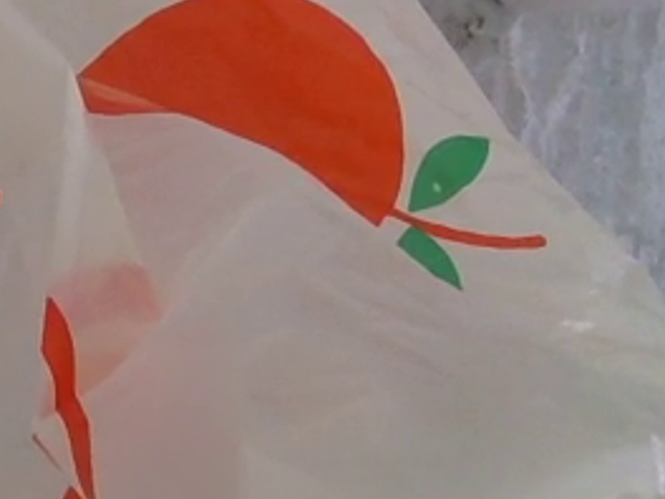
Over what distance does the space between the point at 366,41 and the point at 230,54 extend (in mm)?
22

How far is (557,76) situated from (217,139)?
290 millimetres

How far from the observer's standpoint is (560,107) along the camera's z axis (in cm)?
41.0

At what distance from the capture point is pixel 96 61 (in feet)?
0.541

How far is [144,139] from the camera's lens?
150 millimetres

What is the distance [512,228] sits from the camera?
0.141m

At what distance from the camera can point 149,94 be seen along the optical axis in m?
0.159

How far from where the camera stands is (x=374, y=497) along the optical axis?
0.272 feet

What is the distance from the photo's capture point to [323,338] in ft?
0.338

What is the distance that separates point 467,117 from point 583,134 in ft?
0.908

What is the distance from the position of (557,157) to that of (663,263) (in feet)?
0.217

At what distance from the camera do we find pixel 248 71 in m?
0.157

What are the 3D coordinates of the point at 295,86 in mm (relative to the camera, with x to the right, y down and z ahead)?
(-6, -26, 154)

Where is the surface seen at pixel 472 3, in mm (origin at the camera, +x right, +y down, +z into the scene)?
(55, -97, 394)
